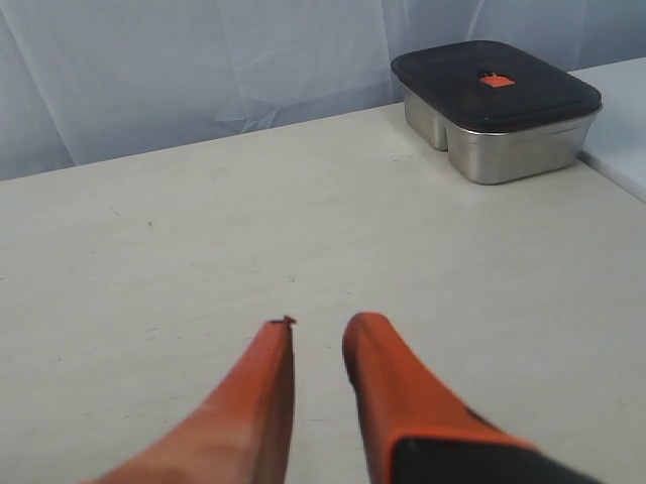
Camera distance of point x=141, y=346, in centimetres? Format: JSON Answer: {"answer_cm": 38.1}
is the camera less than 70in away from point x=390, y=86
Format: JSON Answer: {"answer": true}
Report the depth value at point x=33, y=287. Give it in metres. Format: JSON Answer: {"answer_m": 0.451}
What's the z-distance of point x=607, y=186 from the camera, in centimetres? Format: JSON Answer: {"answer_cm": 50.0}
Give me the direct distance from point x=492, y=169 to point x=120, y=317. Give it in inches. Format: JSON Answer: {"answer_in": 14.8}
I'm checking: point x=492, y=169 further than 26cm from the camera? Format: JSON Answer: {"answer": true}
